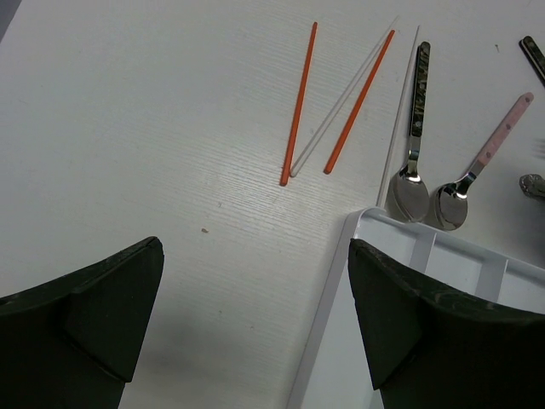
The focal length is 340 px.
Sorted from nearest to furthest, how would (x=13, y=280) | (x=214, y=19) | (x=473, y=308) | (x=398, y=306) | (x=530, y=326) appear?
(x=530, y=326) → (x=473, y=308) → (x=398, y=306) → (x=13, y=280) → (x=214, y=19)

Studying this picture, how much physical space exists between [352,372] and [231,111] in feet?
0.95

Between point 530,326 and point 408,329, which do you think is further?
point 408,329

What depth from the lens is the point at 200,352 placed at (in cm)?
31.4

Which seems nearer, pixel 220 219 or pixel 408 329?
pixel 408 329

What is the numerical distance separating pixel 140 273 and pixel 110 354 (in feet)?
0.10

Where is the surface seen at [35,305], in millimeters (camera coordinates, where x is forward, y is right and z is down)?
(73, -51, 21)

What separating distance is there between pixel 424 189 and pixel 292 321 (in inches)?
7.55

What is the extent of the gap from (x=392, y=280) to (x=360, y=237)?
0.841ft

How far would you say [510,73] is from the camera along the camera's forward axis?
39.6 centimetres

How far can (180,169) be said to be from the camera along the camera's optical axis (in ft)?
1.09

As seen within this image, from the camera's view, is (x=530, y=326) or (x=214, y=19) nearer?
(x=530, y=326)

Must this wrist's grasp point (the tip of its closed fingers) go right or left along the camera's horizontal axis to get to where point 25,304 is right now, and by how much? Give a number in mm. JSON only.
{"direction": "left", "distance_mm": 48}

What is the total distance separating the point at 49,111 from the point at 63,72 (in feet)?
0.14

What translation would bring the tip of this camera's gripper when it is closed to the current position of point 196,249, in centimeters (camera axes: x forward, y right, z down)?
(17.6, -6.3, 2.4)

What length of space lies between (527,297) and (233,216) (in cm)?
33.1

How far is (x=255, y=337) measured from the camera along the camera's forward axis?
322 mm

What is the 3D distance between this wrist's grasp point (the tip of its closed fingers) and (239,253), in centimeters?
18.4

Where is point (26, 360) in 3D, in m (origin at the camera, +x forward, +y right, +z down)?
(0.066, -0.048, 0.031)

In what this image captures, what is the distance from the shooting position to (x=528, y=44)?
39.7 cm

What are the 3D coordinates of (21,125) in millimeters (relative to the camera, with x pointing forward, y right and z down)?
(320, -236, -79)

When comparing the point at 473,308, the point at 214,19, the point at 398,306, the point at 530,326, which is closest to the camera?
the point at 530,326

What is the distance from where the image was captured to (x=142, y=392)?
0.30 metres

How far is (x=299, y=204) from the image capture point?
1.129 ft

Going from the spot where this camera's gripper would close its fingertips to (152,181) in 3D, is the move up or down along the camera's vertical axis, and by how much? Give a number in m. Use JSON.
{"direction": "up", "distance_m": 0.043}

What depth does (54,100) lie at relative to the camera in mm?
327

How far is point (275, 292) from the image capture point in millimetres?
330
